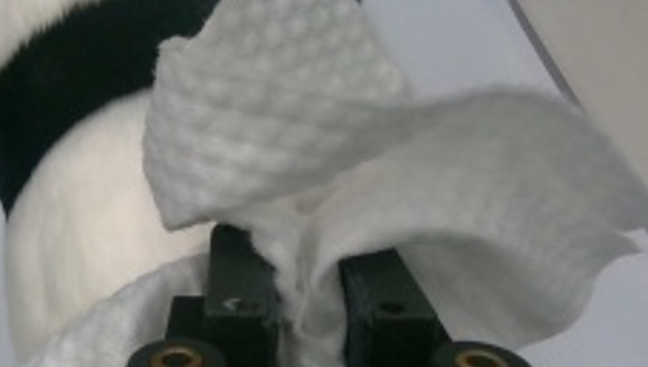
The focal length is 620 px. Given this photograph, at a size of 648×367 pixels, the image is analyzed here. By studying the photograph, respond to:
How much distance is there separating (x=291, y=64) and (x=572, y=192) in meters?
0.05

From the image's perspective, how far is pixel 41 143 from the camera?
0.484 feet

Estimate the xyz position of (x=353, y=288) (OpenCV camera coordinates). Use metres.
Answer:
(0.004, 0.015, 0.087)

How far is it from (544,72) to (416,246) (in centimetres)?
25.2

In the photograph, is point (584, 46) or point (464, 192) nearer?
point (464, 192)

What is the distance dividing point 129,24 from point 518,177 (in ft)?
0.33

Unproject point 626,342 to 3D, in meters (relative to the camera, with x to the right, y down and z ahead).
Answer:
(0.118, 0.063, 0.260)

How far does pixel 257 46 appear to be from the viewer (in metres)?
0.09

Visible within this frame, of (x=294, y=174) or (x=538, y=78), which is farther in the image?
(x=538, y=78)

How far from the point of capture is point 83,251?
11.6 cm

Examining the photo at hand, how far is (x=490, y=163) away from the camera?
4.02 inches

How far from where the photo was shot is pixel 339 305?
0.09m

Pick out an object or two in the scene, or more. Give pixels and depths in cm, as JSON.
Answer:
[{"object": "wet wipe", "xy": [339, 146], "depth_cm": 9.6}]

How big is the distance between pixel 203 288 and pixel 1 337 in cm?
17.4

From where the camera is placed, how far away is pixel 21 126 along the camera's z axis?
0.15 meters

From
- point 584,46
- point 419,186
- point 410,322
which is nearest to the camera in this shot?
point 410,322

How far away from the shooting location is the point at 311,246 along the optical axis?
0.10 meters

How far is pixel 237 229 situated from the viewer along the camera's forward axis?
10.9 cm
